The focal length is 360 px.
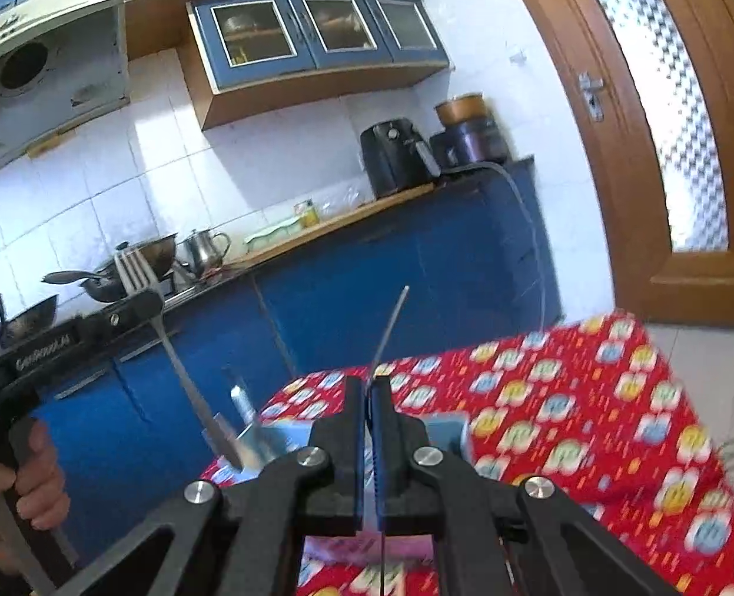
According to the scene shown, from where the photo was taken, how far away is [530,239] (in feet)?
4.557

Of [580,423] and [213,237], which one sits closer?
[580,423]

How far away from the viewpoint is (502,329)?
1307 mm

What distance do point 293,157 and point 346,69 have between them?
41.7 centimetres

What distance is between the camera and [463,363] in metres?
0.478

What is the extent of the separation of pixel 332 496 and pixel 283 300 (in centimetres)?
79.6

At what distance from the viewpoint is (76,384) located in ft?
1.894

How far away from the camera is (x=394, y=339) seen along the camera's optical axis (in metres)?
1.028

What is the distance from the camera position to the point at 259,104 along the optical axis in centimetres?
115.2

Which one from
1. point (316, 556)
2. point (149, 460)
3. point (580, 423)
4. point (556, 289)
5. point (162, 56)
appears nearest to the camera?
point (316, 556)

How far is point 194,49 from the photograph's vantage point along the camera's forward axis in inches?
34.81

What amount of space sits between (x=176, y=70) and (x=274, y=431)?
1.428m

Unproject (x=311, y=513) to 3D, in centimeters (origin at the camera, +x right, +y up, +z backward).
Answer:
(-1.2, -4.7, -6.7)

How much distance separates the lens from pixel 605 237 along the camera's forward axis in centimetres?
123.8

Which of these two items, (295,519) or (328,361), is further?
(328,361)

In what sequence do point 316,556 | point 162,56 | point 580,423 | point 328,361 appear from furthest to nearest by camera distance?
1. point 162,56
2. point 328,361
3. point 580,423
4. point 316,556

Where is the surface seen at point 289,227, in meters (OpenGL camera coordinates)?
(-0.277, 0.252, -1.253)

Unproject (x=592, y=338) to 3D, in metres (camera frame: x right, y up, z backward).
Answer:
(0.291, -0.052, -0.399)

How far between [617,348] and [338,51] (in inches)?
49.96

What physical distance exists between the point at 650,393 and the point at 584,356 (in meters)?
0.111

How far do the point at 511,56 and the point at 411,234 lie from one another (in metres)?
0.949

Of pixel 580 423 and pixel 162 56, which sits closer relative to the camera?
pixel 580 423

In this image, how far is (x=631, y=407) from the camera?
26.7cm
